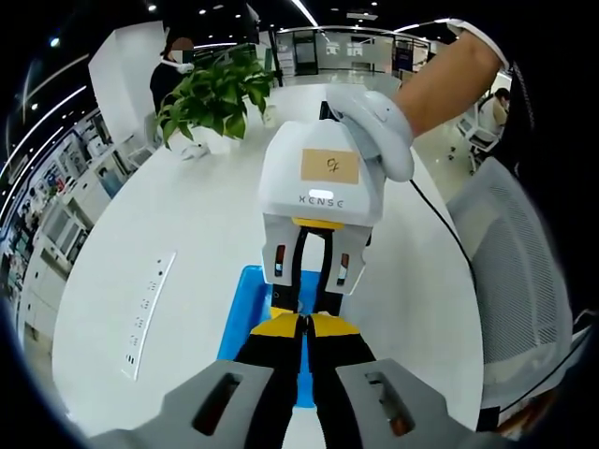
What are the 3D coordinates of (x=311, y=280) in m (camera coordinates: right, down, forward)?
(0.009, 0.071, 0.253)

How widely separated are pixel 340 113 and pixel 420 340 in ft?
0.95

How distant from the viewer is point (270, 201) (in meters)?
0.09

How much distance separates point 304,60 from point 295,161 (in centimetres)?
668.9

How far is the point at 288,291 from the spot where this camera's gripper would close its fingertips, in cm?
4.7

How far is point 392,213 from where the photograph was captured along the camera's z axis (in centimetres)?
36.3

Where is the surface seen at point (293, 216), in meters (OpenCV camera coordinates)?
(-0.005, -0.004, 0.093)

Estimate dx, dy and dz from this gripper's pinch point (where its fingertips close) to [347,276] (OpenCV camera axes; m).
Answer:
(0.032, -0.018, 0.038)

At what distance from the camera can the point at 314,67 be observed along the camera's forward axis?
15.346 ft

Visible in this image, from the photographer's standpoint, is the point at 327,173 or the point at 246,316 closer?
the point at 327,173

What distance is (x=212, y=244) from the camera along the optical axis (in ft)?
1.16

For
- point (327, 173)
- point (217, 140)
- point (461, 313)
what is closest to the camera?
point (327, 173)

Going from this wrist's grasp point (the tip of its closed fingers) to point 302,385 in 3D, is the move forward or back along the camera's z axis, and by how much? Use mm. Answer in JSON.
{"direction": "forward", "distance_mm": 73}

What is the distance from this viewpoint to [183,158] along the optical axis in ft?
2.05

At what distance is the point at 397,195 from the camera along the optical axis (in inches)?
15.57

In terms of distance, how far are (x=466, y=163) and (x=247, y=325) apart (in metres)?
2.71

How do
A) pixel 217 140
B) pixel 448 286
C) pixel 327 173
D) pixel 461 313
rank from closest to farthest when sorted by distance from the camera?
pixel 327 173 → pixel 461 313 → pixel 448 286 → pixel 217 140

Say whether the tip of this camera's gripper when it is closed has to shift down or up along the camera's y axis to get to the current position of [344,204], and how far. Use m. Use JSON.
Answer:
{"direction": "up", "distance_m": 0.068}

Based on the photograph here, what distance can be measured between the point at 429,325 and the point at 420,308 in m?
0.03

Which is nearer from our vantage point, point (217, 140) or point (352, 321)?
point (352, 321)

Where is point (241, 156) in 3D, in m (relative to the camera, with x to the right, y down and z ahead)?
(-0.192, -0.214, 0.565)

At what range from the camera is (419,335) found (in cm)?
21.4

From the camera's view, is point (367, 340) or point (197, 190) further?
point (197, 190)

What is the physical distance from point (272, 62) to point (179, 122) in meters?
1.41

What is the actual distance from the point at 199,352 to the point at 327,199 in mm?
295

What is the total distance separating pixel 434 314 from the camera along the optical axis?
0.23 metres

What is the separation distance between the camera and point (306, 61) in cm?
450.7
